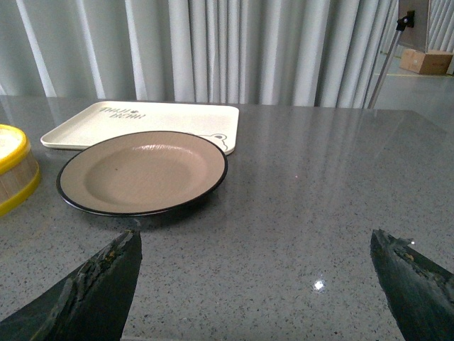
Input: Side offset from my fingertips to the plate at (145, 173)?
[1] 0.130 m to the left [2] 0.130 m to the right
Output: 1
Input: Could you estimate how far the steamer basket at (19, 168) is from the fingertips of the gripper?
[1] 0.401 m [2] 0.092 m [3] 0.192 m [4] 0.834 m
Output: 1
Input: Report the distance the plate at (145, 173) lies ahead of the fingertips along the gripper's heading.
[1] 0.287 m [2] 0.151 m [3] 0.546 m
Output: 1
